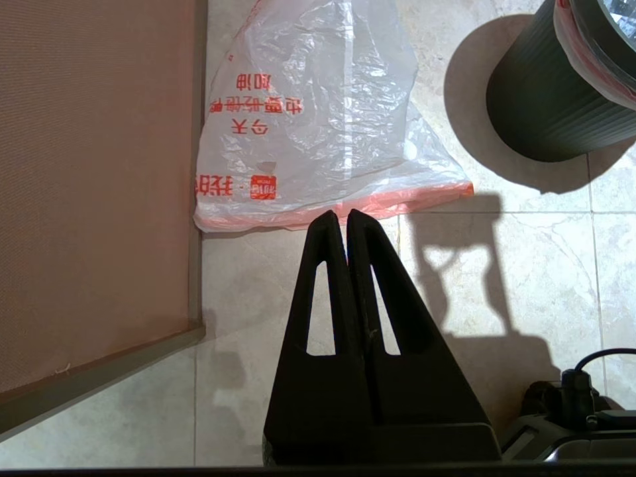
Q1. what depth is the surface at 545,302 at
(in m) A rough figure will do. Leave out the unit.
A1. 0.67

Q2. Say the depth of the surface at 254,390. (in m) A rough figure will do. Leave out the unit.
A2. 0.63

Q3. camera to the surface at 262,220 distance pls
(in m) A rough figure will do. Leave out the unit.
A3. 0.60

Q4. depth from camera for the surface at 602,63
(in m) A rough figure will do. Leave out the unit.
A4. 0.43

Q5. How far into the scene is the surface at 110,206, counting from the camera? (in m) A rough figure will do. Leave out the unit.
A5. 0.36

